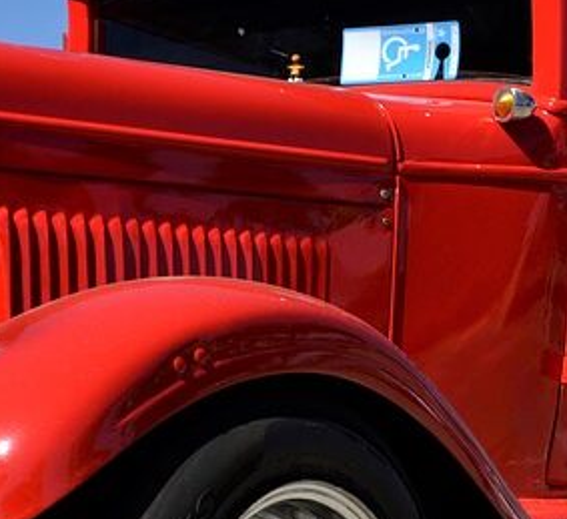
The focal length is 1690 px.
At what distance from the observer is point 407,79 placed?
148 inches

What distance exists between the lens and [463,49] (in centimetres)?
376

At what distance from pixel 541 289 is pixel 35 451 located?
68.9 inches

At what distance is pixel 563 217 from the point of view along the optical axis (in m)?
3.65

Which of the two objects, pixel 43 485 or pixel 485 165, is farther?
pixel 485 165

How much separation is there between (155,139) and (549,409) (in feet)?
3.76

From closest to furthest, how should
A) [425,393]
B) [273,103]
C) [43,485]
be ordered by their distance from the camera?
[43,485] → [425,393] → [273,103]

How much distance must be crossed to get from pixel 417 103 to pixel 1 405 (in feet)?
5.29

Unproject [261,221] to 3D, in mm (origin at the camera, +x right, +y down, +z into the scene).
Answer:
(-42, -72, 3211)

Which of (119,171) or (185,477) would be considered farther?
(119,171)

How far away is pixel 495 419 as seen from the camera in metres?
3.57

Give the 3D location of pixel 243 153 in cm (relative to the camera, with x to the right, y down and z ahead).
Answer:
(-8, -20, 320)

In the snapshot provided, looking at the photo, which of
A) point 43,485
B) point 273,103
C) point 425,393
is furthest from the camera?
point 273,103

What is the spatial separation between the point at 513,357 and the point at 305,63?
84 centimetres

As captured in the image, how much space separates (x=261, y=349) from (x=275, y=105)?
992 mm

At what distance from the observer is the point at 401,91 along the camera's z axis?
3719mm

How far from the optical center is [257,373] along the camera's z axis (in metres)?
2.39

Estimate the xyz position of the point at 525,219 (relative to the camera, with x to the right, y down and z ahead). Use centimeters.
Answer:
(51, -8, 359)

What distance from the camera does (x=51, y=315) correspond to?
7.84 ft

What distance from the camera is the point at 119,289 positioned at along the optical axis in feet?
8.16

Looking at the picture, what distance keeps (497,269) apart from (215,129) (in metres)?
0.75

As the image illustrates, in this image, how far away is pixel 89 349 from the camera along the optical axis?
228cm
